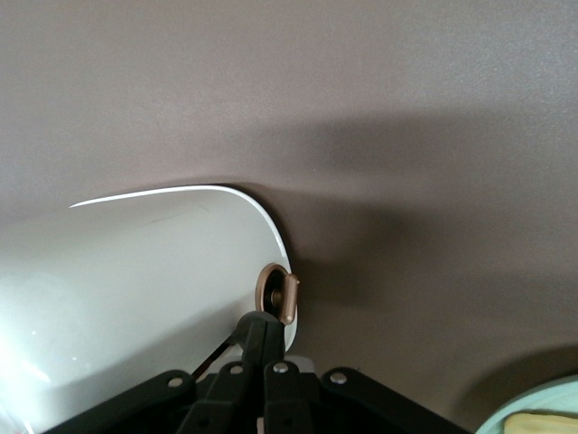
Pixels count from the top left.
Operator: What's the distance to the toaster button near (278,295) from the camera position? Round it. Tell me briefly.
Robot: Close to 20 cm.
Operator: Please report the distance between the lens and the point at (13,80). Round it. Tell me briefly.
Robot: It's 32 cm away.
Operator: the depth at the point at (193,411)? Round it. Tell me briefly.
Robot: Around 8 cm.
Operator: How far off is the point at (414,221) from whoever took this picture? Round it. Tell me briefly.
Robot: 20 cm, roughly.
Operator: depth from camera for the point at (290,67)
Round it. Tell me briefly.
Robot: 21 cm, roughly.
